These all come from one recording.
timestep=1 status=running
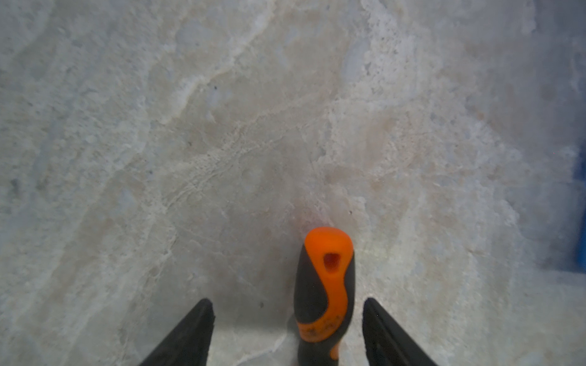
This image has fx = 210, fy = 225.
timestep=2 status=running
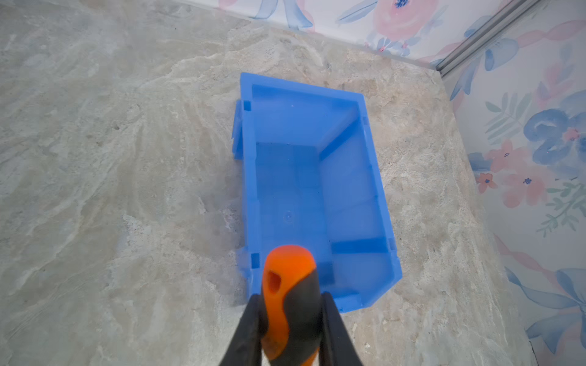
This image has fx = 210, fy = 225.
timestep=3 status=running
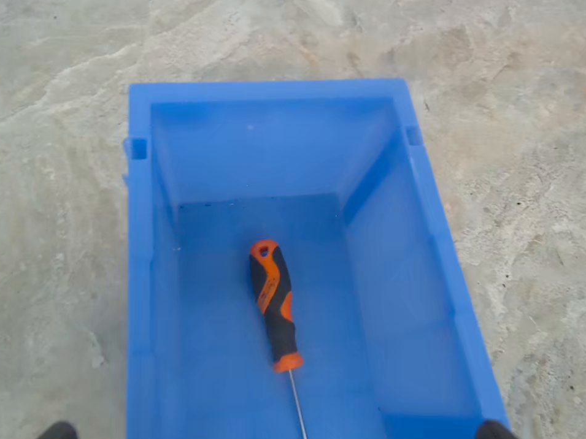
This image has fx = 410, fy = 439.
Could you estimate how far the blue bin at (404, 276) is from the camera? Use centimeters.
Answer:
about 23.2 centimeters
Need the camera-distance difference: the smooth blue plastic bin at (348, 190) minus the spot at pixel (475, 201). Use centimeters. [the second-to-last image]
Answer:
about -19.3 centimeters
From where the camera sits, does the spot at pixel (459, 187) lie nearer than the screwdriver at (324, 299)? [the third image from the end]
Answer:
nope
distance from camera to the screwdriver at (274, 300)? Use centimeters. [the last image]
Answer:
about 26.7 centimeters
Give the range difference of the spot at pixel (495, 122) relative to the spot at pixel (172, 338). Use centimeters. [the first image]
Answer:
about 4.1 centimeters
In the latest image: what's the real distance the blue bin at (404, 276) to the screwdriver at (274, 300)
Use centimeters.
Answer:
about 8.4 centimeters
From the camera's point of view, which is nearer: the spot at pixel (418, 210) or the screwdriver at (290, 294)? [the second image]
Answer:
the screwdriver at (290, 294)
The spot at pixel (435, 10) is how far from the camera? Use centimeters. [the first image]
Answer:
about 10.2 centimeters
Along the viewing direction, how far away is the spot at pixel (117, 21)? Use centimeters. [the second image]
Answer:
about 29.4 centimeters
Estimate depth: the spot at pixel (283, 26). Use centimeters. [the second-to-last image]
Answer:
about 42.5 centimeters
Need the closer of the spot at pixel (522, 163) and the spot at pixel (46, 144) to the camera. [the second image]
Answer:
the spot at pixel (46, 144)
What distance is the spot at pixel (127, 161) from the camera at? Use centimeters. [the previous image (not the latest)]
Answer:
about 25.2 centimeters
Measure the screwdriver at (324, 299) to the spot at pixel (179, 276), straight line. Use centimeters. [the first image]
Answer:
about 6.9 centimeters
